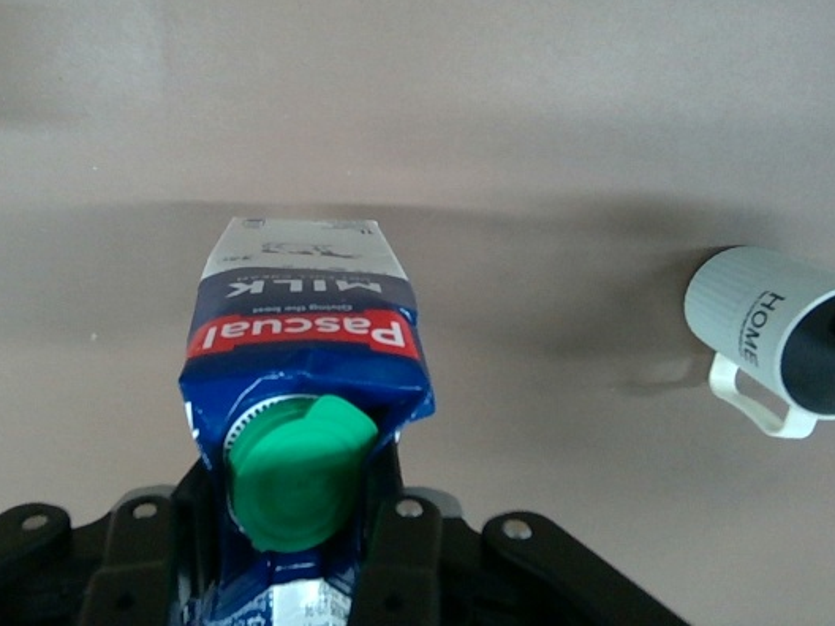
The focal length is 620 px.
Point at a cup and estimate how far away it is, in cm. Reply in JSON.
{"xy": [766, 309], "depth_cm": 35.6}
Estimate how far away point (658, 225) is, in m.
0.419
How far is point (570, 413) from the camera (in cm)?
45.4
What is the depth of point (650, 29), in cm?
38.5
